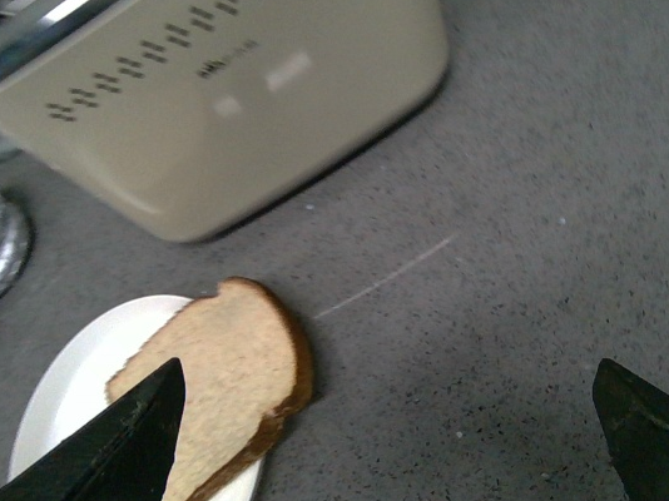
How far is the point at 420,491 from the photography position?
9.64 inches

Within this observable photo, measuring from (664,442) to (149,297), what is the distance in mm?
313

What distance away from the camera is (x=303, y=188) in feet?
1.152

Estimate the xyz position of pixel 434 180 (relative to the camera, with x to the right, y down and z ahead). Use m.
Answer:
(0.063, -0.044, 0.316)

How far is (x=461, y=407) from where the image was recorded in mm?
254

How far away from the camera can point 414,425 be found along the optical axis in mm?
260

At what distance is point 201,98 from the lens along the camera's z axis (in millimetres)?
254

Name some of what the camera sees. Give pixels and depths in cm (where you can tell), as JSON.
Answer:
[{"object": "plate", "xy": [63, 393], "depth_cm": 34.2}, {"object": "bread", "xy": [231, 386], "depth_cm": 27.4}, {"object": "toaster", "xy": [226, 104]}]

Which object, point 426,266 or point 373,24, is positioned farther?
point 426,266

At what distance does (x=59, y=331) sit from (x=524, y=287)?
337 millimetres

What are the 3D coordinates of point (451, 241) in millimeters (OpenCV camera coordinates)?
(69, -5, 295)

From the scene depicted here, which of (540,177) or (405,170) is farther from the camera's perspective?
(405,170)

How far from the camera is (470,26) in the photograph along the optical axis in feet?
1.166

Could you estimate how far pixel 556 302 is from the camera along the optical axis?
0.847ft

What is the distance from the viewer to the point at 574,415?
234 millimetres

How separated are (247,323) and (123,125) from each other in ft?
0.403

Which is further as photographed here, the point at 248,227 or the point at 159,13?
the point at 248,227

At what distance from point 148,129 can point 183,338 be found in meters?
0.125
